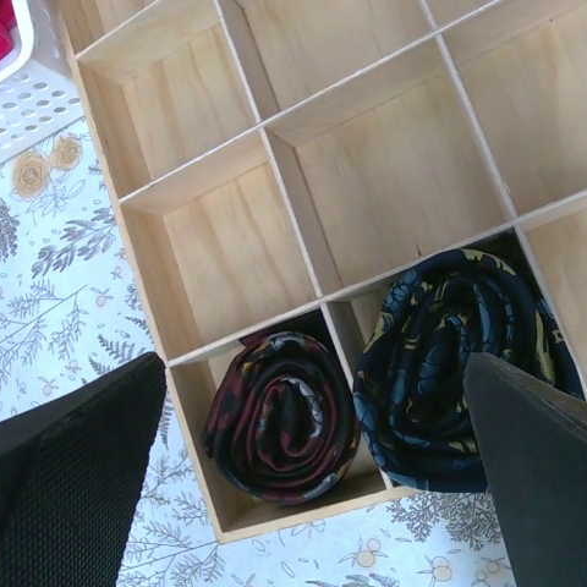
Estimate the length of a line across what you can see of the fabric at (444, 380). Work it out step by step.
Real span: about 10.8 cm
Edges: (371, 450), (534, 297)
Span in pixels = sqrt((534 - 371)^2 + (450 - 297)^2) = 224 px
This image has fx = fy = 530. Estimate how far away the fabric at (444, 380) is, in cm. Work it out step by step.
Depth = focal length * real span / span in pixels = 530 * 10.8 / 224 = 25.6 cm
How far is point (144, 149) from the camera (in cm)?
38.7
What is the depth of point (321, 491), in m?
0.280
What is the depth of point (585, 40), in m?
0.295
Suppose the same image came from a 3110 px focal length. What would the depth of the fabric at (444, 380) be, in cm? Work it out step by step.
Depth = focal length * real span / span in pixels = 3110 * 10.8 / 224 = 149.9 cm
